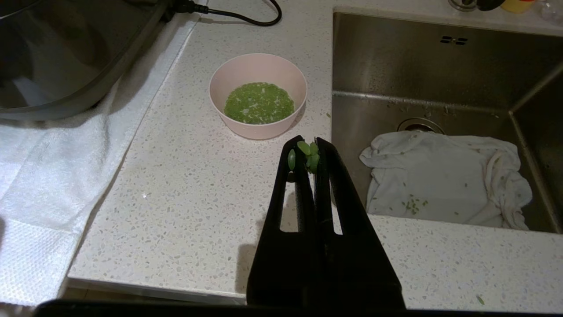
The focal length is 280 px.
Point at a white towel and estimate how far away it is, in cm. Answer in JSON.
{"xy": [448, 179], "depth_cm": 58.8}
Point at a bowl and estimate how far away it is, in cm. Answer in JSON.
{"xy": [255, 67], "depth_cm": 38.9}
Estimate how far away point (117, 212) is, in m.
0.312
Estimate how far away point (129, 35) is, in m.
0.340
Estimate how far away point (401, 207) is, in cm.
55.3
